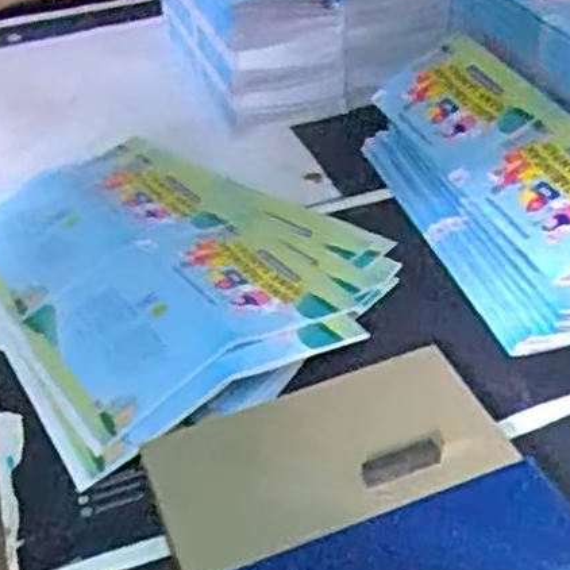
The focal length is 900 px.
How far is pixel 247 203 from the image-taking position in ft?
2.574

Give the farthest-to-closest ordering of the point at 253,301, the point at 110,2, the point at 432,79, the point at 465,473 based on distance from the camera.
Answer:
the point at 110,2, the point at 432,79, the point at 253,301, the point at 465,473

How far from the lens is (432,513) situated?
49.9 centimetres

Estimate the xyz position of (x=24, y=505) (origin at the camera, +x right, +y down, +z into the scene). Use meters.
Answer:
(-0.161, 0.136, 0.562)

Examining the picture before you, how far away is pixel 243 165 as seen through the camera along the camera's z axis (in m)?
0.894

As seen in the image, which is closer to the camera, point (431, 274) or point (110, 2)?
point (431, 274)

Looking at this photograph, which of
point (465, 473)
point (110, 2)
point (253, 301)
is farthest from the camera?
point (110, 2)

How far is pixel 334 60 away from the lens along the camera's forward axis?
0.921 meters

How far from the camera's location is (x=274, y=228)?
0.746m

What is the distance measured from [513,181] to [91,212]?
0.351 metres

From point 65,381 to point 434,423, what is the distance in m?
0.249

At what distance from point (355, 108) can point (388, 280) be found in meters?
0.282

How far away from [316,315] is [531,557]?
23.4 cm

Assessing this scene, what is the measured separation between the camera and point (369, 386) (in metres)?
0.570

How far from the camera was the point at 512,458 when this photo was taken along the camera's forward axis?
523mm

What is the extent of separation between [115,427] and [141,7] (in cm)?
77.5

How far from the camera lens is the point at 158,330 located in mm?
632

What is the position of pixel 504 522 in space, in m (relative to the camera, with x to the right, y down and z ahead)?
(0.119, 0.128, 0.489)

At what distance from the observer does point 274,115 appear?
0.919 metres

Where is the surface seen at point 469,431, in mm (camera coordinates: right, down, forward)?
(112, 89, 546)

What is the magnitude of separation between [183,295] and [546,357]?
261mm

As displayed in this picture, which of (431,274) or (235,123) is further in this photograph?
(235,123)
